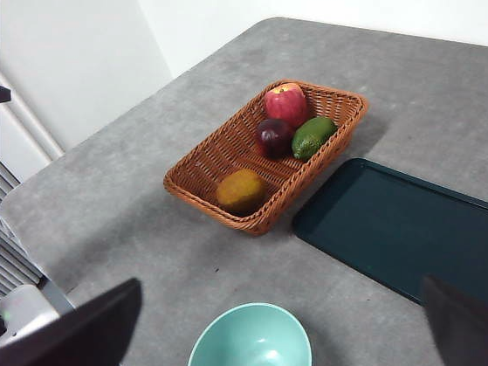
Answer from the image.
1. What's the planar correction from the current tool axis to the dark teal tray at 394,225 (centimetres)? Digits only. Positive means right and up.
+14.1, -14.5
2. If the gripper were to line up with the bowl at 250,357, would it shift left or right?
left
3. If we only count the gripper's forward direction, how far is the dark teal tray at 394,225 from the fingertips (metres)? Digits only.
0.345
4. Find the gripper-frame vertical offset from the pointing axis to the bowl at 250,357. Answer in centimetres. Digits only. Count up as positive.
-24.0
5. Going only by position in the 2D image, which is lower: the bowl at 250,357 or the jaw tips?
the bowl at 250,357
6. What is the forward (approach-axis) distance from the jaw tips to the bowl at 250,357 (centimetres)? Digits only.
22.3
